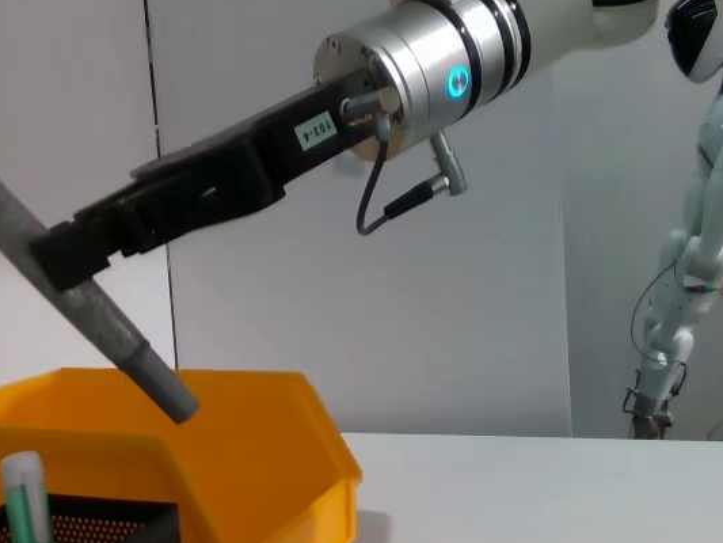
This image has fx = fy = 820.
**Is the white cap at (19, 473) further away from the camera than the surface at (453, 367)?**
Nope

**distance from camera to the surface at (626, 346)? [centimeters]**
Approx. 236.1 centimeters

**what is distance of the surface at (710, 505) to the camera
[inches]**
Approx. 22.1 inches

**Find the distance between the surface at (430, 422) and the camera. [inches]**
Approx. 31.7 inches

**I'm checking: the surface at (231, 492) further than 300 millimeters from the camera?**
Yep

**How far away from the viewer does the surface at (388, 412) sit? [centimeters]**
Approx. 81.4 centimeters

